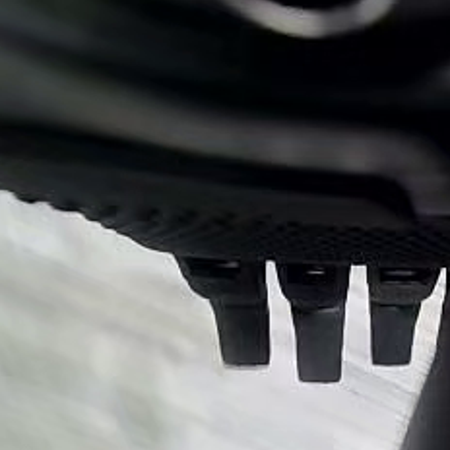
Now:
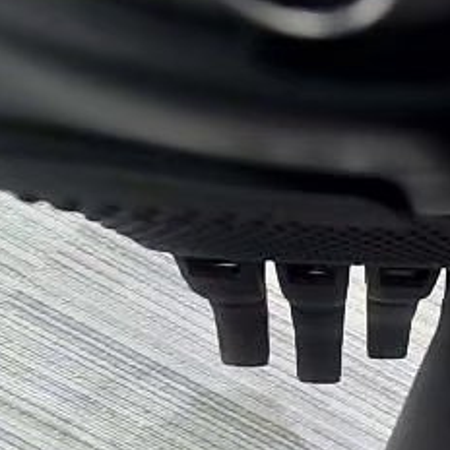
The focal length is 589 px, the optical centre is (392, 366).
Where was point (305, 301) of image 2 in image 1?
on the gripper
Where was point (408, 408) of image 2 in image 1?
on the gripper
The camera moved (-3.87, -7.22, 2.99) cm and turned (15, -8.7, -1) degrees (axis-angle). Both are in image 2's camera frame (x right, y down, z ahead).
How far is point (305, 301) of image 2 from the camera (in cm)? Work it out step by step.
Match in image 1: it moves with the camera, so can't triangulate
Depth ≈ 13.1 cm
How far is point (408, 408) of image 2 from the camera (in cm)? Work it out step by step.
Match in image 1: it moves with the camera, so can't triangulate
Depth ≈ 8.7 cm
